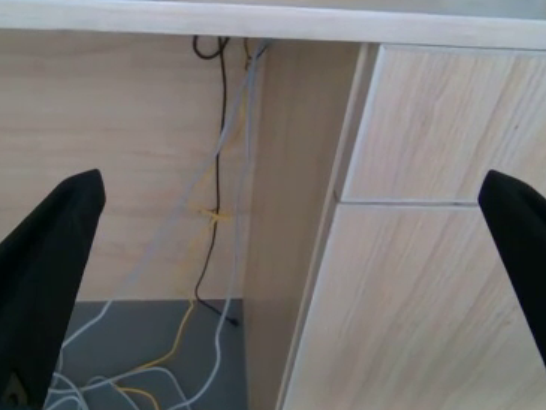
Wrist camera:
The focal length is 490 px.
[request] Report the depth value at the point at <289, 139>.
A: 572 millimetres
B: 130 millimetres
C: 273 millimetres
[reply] A
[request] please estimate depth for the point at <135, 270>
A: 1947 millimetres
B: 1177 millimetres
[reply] B
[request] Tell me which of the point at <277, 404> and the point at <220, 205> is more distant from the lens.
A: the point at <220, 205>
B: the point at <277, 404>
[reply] A
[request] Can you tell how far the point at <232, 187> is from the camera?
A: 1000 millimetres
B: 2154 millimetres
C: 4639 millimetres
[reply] A
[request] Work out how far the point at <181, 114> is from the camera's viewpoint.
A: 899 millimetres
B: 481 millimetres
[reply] A
